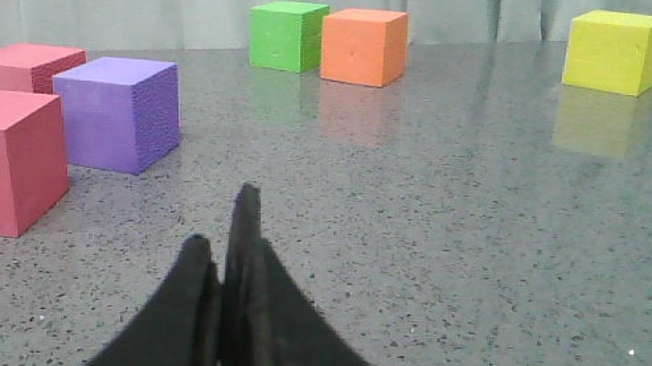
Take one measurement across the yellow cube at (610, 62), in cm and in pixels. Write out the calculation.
True size ≈ 7.1 cm
Edges: (607, 90), (617, 12)
Size in pixels = sqrt((617 - 607)^2 + (90 - 12)^2) = 79 px
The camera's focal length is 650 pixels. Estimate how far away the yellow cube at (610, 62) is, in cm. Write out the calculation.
Distance = focal length * true size / size in pixels = 650 * 7.1 / 79 = 58.4 cm
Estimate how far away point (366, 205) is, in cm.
36.8
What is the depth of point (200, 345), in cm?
8.2
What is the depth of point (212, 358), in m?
0.091
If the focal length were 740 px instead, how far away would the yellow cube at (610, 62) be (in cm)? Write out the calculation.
Distance = focal length * true size / size in pixels = 740 * 7.1 / 79 = 66.5 cm
